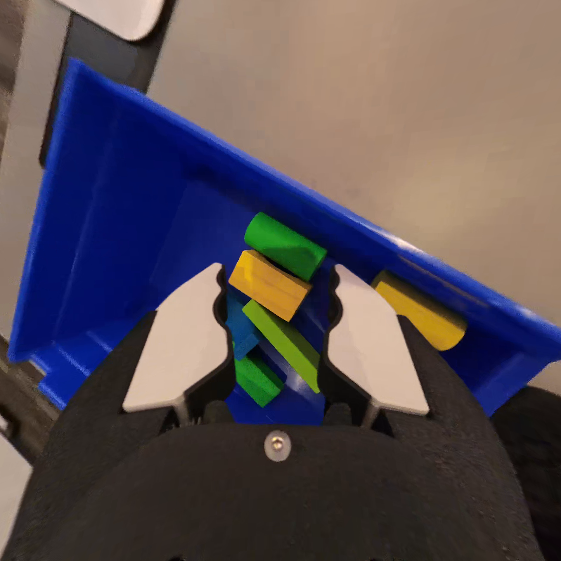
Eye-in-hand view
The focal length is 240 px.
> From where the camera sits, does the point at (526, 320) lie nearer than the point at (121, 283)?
Yes.
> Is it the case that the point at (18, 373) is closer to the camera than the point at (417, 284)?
No.
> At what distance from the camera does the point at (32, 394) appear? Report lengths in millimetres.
1707
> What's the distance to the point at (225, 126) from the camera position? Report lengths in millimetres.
209
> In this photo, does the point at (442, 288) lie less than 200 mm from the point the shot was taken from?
Yes.
